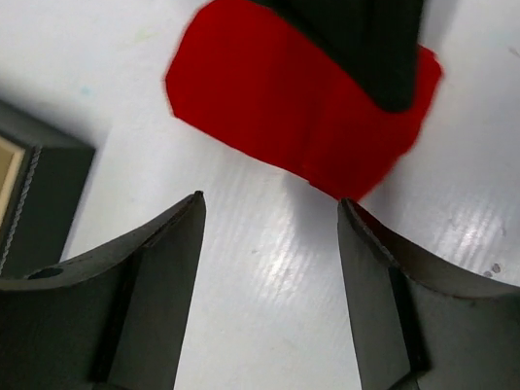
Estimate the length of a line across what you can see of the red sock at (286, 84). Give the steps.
Real size: about 14.7 cm
Opposite edges: (181, 41), (416, 137)
Size in the image = sqrt((416 - 181)^2 + (137 - 41)^2) = 254 px
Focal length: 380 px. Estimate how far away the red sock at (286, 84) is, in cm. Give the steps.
Depth = focal length * real size / size in the image = 380 * 14.7 / 254 = 22.0 cm
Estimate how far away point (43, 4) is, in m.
0.27
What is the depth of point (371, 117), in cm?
19.3
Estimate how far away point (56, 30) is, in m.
0.26
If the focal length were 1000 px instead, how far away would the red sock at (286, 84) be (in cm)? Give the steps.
Depth = focal length * real size / size in the image = 1000 * 14.7 / 254 = 57.9 cm
